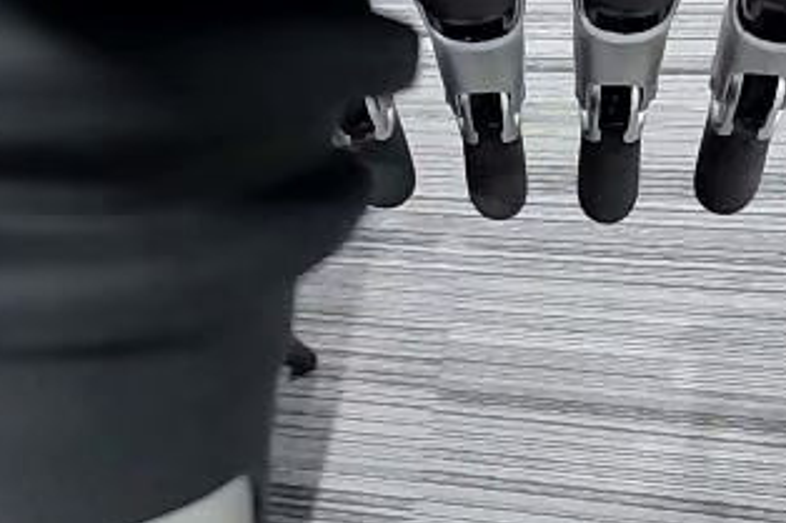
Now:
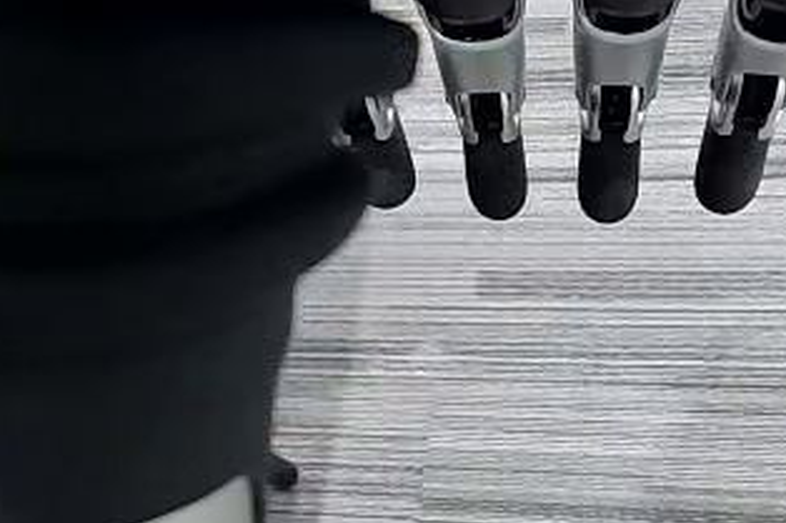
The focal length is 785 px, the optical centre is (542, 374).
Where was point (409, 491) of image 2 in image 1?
[426, 382]
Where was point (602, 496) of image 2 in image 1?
[618, 396]
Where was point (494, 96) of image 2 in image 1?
on the gripper
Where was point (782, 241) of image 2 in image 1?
out of view
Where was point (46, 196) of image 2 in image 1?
on the gripper
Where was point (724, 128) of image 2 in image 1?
on the gripper
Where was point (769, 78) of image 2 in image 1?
on the gripper
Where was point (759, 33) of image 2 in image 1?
on the gripper
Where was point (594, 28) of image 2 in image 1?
on the gripper
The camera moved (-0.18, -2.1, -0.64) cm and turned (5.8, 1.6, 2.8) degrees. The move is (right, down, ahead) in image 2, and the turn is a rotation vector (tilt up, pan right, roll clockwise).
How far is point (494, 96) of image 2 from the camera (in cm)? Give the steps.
Match in image 1: it moves with the camera, so can't triangulate
Depth ≈ 15.9 cm
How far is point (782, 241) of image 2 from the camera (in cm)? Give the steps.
Match in image 1: out of view, so can't triangulate
Depth ≈ 69.3 cm
